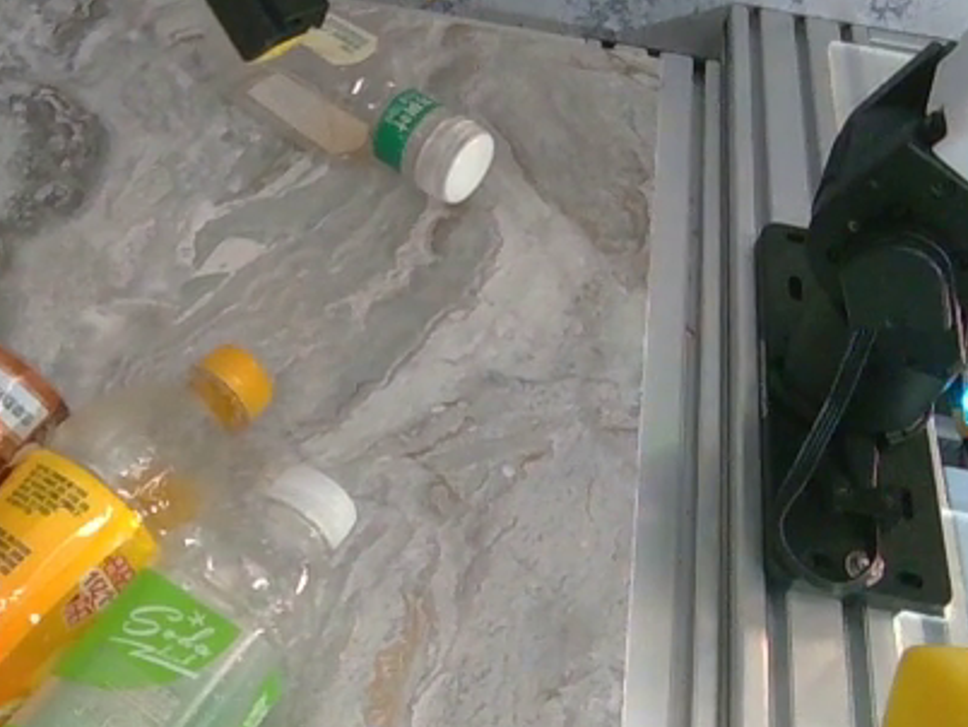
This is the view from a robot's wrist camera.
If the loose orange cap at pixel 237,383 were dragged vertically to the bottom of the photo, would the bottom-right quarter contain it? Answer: no
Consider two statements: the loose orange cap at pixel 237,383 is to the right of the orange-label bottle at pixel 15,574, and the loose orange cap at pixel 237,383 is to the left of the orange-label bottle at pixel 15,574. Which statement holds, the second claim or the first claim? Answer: the first claim
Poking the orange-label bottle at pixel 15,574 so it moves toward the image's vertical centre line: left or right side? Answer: left
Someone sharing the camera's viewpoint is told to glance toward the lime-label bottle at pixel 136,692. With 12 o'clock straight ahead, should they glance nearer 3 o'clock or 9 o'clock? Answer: 9 o'clock
